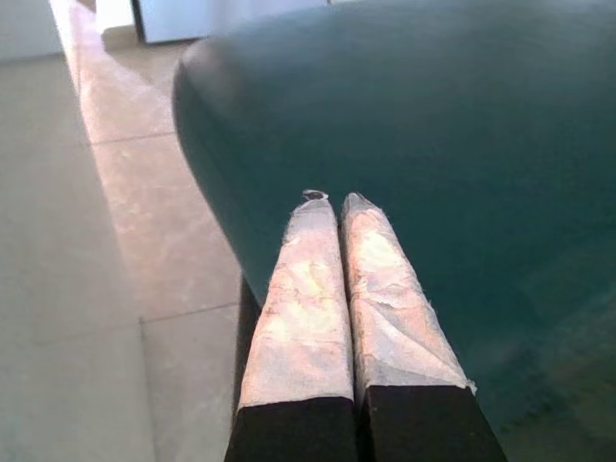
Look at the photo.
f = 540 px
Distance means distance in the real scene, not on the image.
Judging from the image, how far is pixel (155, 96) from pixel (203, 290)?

approx 82.3 centimetres

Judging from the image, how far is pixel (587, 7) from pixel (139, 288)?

approx 86.6 centimetres

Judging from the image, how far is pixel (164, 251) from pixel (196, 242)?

approx 7.0 centimetres

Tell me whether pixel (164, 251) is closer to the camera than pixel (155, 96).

yes

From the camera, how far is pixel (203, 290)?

Around 102.8 centimetres.

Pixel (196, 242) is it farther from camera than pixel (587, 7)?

yes

